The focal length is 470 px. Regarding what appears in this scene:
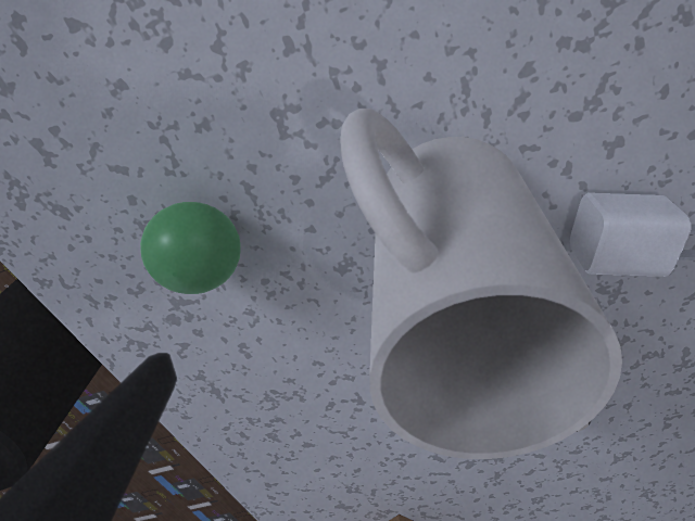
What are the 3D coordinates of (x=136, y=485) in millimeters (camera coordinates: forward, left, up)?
(1656, 711, -764)

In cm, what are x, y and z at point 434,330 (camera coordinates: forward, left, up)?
(18.6, -3.5, -2.8)

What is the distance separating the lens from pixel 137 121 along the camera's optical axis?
20.0 centimetres

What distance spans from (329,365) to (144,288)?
10.6cm

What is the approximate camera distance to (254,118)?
0.642 ft

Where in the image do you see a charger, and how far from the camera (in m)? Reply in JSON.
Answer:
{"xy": [632, 234], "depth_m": 0.179}

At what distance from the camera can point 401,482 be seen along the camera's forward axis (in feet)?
1.089

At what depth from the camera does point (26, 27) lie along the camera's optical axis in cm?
18.4

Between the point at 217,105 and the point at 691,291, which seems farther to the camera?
the point at 691,291

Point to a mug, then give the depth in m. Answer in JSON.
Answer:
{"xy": [479, 346], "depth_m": 0.178}

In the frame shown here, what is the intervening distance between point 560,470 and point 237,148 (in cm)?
29.6

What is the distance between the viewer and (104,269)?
24.4 centimetres

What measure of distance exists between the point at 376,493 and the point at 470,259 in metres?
0.281

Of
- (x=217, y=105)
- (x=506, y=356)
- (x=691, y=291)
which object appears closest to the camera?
(x=506, y=356)

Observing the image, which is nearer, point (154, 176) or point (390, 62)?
point (390, 62)

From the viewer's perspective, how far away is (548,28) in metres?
0.168

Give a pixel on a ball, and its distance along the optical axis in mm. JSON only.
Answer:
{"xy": [190, 248], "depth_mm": 190}

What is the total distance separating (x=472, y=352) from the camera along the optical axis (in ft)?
0.579

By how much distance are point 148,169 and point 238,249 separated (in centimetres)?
5.3

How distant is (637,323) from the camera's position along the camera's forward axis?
9.45 inches
